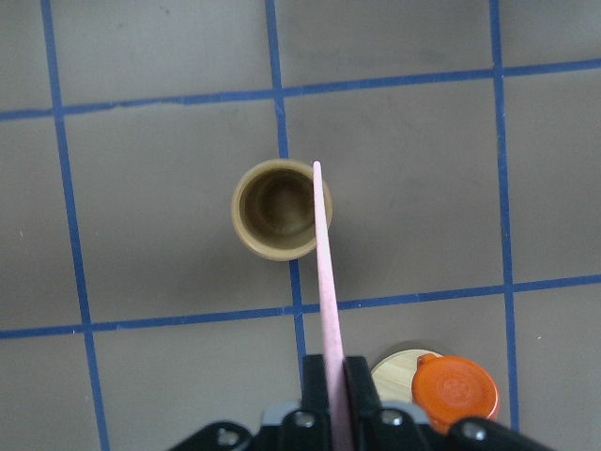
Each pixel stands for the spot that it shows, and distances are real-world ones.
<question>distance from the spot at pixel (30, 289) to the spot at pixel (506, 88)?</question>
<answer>About 58.3 cm apart.</answer>
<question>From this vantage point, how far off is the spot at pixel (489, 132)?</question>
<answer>Estimated at 48.5 cm.</answer>
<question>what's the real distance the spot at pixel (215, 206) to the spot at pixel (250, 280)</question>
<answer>They're about 9.3 cm apart.</answer>
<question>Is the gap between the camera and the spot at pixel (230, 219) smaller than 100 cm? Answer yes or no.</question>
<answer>yes</answer>
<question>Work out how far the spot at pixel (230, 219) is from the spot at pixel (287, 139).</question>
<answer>It comes to 11.0 cm.</answer>
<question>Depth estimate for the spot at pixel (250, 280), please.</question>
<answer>Maybe 50.0 cm.</answer>
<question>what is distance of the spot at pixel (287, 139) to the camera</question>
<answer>Around 48.6 cm.</answer>
